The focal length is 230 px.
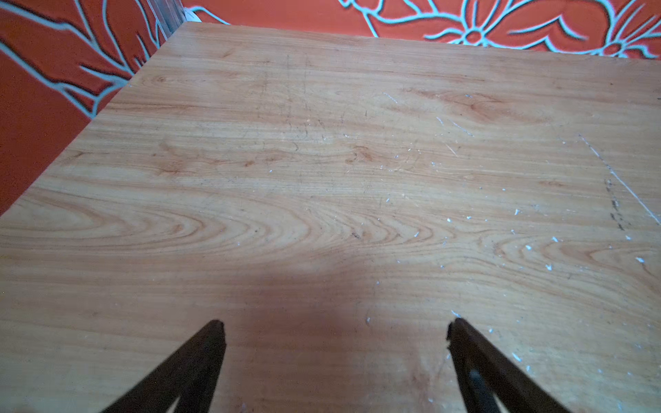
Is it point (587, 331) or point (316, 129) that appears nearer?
point (587, 331)

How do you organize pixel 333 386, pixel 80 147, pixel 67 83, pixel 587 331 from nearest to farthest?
pixel 333 386, pixel 587 331, pixel 80 147, pixel 67 83

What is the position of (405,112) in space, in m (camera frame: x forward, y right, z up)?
(0.277, 0.083, 0.096)

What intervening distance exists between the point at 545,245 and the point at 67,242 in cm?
37.7

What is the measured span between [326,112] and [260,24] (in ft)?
0.834

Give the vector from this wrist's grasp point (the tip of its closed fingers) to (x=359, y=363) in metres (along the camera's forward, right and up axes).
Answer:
(0.049, 0.015, -0.045)

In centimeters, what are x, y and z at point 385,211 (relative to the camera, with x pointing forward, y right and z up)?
(20.3, 4.3, -1.0)

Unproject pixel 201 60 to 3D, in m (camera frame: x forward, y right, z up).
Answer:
(0.320, -0.186, 0.178)

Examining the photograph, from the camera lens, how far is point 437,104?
0.288 meters

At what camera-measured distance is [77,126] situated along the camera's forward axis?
0.908 ft

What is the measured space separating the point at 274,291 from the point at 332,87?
240 millimetres

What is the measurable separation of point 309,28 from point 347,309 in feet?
1.386

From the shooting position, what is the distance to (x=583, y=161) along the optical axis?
24.4cm

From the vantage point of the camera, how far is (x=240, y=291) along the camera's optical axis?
6.41 inches

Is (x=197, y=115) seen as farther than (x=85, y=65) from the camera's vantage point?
No

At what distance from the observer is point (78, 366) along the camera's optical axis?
0.137 meters

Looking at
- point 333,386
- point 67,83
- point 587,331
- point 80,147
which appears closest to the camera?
point 333,386

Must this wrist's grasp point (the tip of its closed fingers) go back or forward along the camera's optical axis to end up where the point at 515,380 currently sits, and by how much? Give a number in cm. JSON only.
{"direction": "back", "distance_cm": 2.9}

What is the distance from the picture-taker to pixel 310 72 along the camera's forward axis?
314mm

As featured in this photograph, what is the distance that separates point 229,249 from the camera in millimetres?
179

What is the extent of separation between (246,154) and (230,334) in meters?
0.149

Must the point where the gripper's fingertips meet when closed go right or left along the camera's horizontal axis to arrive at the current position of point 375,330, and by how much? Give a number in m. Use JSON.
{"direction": "right", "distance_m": 0.027}

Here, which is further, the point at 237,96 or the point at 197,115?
the point at 237,96

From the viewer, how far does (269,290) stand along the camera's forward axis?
0.538 feet

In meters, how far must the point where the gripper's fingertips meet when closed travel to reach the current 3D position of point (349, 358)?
0.067

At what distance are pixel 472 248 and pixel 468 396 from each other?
0.125m

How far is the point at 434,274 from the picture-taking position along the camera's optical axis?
17.5 cm
